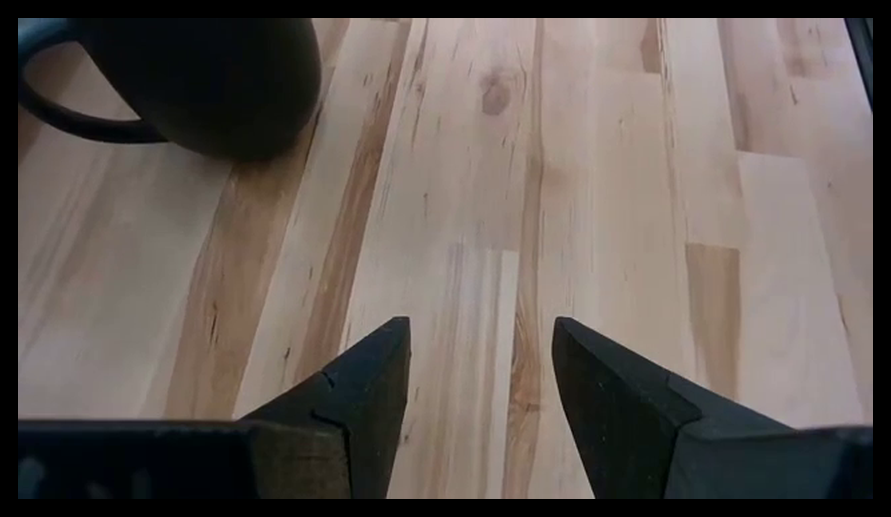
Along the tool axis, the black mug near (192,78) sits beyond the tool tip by 11.1 cm.
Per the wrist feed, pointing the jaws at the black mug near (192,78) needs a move up.
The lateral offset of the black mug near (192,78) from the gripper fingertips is 12.5 cm left.
